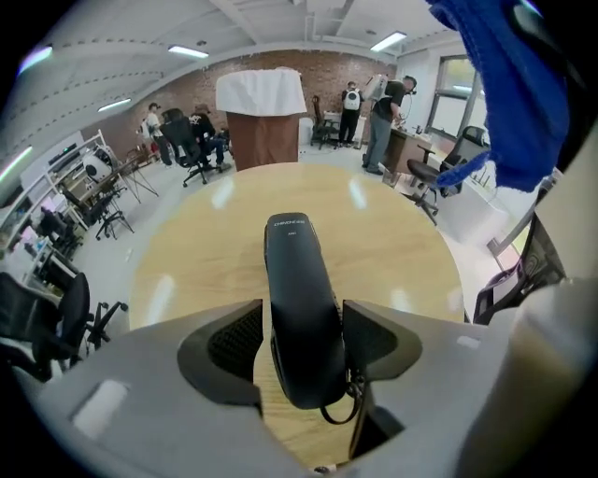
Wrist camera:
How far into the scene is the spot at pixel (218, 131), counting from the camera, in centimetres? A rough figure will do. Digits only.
311
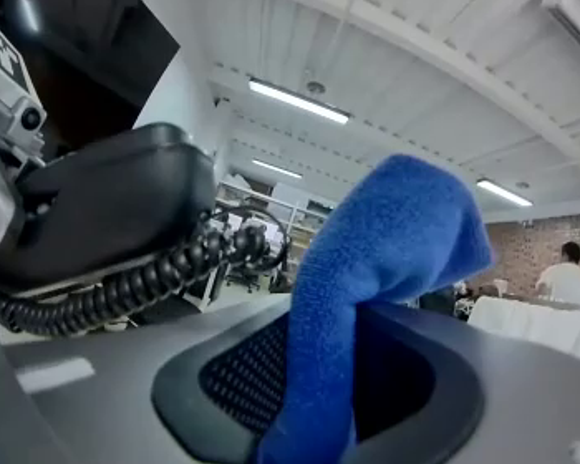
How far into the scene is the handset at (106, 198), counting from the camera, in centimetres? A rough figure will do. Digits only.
9
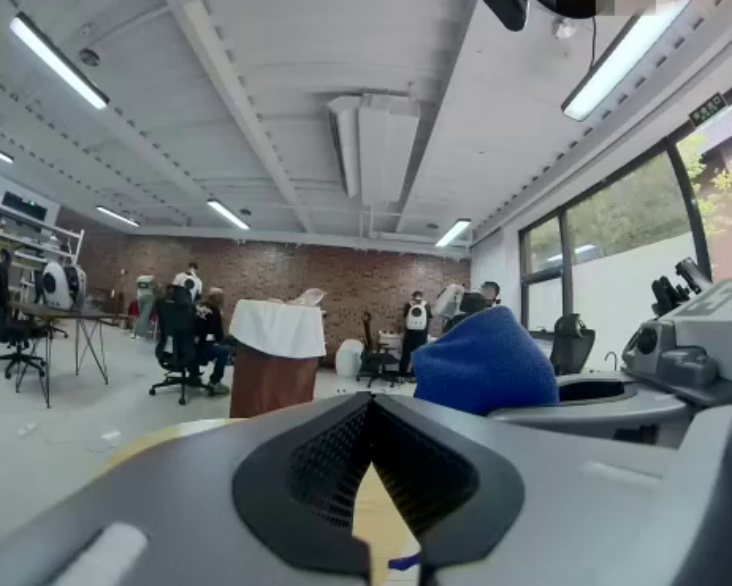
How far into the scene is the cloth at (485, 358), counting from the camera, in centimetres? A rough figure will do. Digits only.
12
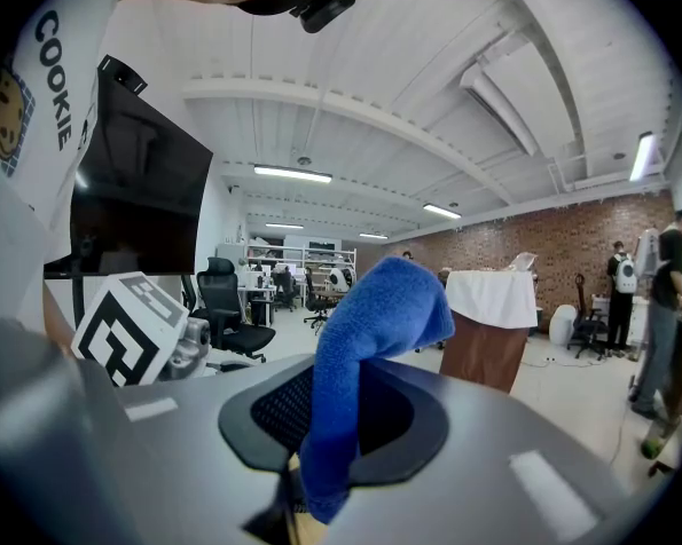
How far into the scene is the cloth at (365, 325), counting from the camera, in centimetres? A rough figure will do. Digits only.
8
